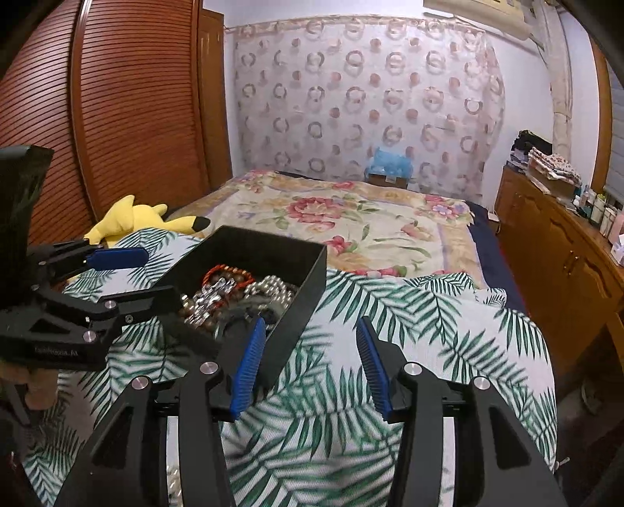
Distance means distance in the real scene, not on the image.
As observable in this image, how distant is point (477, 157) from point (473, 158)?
0.143ft

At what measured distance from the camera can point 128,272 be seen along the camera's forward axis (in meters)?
0.289

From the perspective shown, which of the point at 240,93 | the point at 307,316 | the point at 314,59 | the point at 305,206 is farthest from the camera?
the point at 240,93

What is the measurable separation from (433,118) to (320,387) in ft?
6.532

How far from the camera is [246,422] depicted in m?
0.147

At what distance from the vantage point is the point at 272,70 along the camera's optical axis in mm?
1552

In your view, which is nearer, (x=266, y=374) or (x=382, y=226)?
(x=266, y=374)

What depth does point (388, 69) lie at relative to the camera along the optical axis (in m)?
1.324

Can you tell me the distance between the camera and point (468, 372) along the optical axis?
0.165m

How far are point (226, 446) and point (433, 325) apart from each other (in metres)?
0.215

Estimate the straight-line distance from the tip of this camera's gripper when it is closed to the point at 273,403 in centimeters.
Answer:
8.4

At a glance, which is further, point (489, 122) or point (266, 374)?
point (489, 122)

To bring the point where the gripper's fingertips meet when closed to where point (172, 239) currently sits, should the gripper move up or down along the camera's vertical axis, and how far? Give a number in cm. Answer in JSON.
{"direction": "up", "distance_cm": 7.6}

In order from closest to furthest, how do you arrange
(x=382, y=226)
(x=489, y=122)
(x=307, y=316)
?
(x=307, y=316) → (x=382, y=226) → (x=489, y=122)

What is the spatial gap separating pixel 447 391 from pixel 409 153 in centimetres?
201.0

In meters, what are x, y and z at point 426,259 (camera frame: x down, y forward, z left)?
(-0.011, 0.757, -0.394)

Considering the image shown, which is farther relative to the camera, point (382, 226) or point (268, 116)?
point (268, 116)

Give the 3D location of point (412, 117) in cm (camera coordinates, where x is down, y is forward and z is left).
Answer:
(-114.0, 150.7, -79.4)

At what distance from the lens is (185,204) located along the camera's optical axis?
3.800 feet

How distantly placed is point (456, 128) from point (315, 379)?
2.003 metres

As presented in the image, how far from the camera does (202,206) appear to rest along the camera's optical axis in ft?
3.353

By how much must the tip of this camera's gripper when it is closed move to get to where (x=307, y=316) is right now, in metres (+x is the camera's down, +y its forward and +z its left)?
(0.012, 0.086, 0.004)

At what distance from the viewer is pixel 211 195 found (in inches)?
45.13

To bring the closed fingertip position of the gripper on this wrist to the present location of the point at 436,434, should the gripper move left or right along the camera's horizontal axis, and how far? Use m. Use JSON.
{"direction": "right", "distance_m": 0.032}

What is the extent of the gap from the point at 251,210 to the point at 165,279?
0.940 metres

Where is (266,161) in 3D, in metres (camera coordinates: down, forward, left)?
(-0.961, 2.107, 0.417)

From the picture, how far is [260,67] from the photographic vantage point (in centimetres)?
155.3
